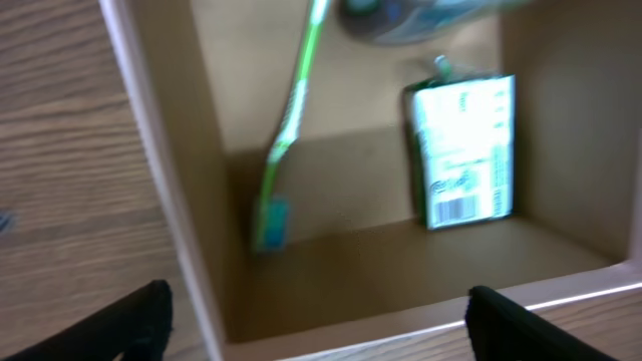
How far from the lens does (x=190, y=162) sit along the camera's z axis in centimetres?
12.9

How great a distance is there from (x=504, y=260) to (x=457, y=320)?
5.3 cm

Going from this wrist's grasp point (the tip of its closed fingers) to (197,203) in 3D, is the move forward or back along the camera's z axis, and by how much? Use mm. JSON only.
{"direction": "forward", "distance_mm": 33}

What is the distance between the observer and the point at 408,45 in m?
0.197

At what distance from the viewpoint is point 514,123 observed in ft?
0.678

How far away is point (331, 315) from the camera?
150mm

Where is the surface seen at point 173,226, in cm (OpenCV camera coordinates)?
(-5.0, 1.5, 10.9)

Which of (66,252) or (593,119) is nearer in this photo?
(593,119)

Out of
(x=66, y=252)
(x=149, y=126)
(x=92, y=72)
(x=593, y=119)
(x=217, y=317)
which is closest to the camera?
(x=149, y=126)

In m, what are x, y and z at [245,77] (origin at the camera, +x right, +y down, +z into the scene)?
(-0.046, -0.062, 0.194)

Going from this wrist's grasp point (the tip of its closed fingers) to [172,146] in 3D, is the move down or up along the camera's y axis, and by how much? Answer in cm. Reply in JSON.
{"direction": "up", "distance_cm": 4.6}

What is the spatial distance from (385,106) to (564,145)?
0.099 metres

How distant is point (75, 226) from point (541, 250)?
27.7 centimetres

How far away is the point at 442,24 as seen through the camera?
0.624 ft

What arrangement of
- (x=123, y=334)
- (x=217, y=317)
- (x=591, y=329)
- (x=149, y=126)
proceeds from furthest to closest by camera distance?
(x=591, y=329) > (x=217, y=317) > (x=149, y=126) > (x=123, y=334)

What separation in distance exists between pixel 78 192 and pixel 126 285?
0.069 metres

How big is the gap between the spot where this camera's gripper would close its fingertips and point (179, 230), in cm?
5.2

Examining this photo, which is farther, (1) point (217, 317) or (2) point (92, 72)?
(2) point (92, 72)

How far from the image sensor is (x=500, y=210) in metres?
0.209

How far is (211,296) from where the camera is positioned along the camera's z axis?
121 millimetres

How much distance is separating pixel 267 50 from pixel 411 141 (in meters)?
0.104

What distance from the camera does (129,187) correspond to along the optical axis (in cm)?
20.4

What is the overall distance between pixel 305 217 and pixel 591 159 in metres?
0.160

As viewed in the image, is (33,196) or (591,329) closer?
(33,196)

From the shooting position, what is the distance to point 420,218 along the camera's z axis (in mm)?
220

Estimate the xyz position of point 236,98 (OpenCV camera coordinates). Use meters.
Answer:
(-0.052, -0.050, 0.196)

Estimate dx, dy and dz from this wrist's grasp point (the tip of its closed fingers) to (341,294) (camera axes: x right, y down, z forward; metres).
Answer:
(0.011, 0.023, 0.069)
